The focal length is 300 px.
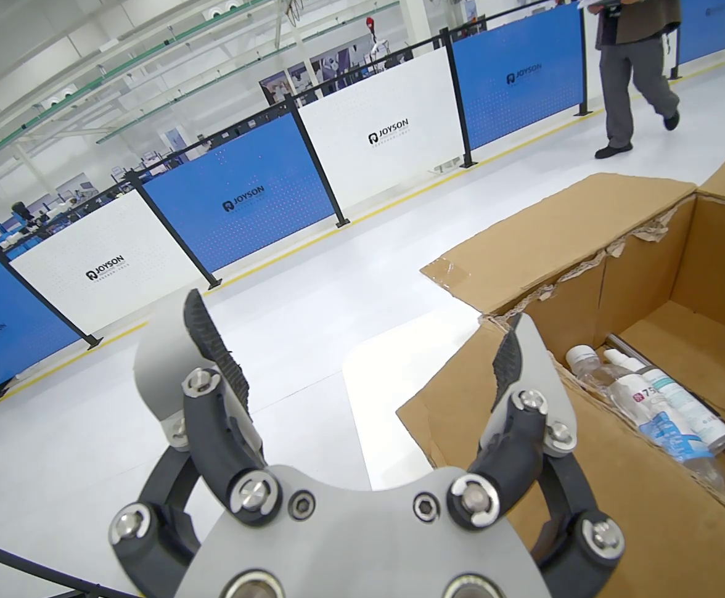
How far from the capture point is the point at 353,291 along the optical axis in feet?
6.322

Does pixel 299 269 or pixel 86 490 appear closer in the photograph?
pixel 86 490

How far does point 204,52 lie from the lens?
692.0 cm

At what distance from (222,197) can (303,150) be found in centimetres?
82.0

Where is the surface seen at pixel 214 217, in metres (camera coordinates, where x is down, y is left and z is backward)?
(-0.734, 1.333, -2.619)

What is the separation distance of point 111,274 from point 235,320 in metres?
1.544

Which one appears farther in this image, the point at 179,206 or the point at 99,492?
the point at 179,206

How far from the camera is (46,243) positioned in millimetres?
2407

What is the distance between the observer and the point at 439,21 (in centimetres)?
991.1

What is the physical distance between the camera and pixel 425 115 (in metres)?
2.621

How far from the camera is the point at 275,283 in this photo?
2417 millimetres

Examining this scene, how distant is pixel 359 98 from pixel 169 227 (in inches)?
78.59

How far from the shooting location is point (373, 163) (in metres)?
2.713

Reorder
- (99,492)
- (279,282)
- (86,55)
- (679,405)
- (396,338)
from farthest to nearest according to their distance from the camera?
(86,55), (279,282), (99,492), (396,338), (679,405)

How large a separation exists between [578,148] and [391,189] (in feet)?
5.415

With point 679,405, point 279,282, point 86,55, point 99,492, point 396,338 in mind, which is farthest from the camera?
point 86,55

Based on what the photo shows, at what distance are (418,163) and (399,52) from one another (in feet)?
3.037

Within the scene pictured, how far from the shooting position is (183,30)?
6462 millimetres

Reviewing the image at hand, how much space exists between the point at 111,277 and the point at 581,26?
5029 millimetres

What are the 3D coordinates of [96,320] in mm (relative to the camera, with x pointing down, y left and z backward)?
(211, 2666, -2823)

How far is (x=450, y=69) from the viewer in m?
2.499

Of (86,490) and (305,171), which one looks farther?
(305,171)

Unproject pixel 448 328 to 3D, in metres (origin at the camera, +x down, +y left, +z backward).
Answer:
(0.052, -0.149, -0.513)
